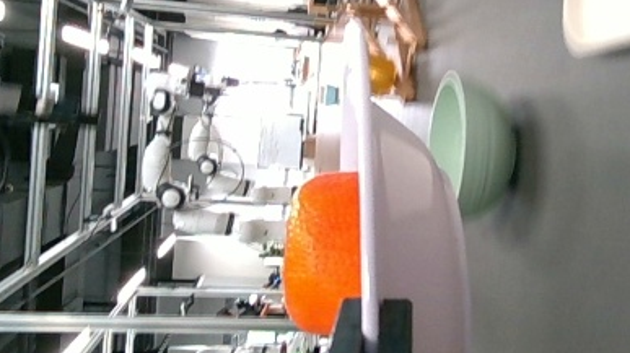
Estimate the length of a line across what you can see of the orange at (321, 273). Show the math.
Physical span ~ 5.7 cm
Edge pixels: (321, 174), (321, 335)
Apparent span = 335 - 174 = 161 px
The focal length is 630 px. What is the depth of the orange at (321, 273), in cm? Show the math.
Depth = focal length * physical span / apparent span = 630 * 5.7 / 161 = 22.3 cm
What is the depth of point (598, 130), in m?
0.40
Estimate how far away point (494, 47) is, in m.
0.62
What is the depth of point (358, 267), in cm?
20.2
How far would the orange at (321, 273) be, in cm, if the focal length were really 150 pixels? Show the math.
Depth = focal length * physical span / apparent span = 150 * 5.7 / 161 = 5.3 cm
